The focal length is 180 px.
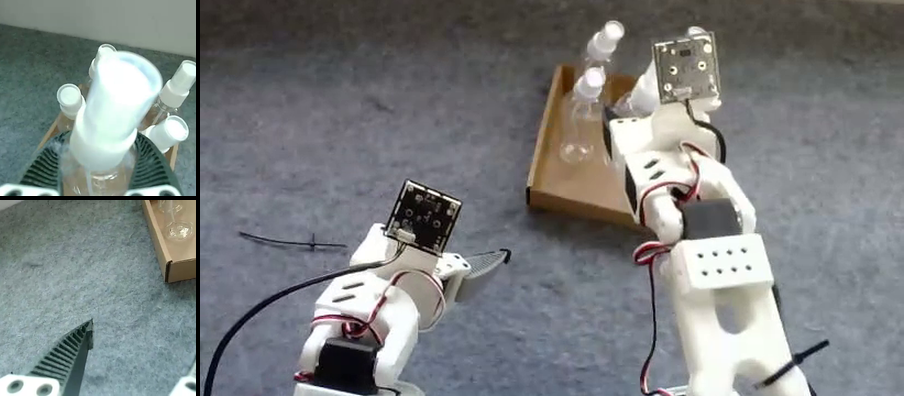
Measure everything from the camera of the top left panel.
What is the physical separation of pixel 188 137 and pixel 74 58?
0.247 metres

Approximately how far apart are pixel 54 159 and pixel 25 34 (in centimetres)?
37.8

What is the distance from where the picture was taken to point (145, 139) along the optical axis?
10.4 centimetres

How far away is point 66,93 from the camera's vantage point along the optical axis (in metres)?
0.137

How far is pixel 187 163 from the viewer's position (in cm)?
24.7

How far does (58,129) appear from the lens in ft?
0.790

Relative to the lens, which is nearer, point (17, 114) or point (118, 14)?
point (17, 114)

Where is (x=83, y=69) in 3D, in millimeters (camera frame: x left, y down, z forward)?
(27, -54, 349)

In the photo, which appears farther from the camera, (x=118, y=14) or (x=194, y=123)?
(x=118, y=14)

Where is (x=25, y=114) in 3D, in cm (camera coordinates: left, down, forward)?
(11.3, 2.5, 29.3)

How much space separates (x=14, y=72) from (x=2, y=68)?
0.084ft

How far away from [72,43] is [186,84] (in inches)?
11.40

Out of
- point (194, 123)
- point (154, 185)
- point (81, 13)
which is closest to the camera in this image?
point (154, 185)

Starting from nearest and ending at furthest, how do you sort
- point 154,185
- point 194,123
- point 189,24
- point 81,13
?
point 154,185 → point 194,123 → point 189,24 → point 81,13

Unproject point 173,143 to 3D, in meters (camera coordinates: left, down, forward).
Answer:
(-0.050, 0.030, 0.120)

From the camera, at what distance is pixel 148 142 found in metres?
0.101

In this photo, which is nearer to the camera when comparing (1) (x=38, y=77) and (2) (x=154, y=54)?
(1) (x=38, y=77)

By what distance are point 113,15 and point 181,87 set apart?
0.811 feet

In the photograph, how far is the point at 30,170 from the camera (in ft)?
0.276

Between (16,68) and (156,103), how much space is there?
272mm

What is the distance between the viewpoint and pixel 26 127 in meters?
0.280

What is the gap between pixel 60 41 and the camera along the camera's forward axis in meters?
0.394

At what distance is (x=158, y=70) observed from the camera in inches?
13.51
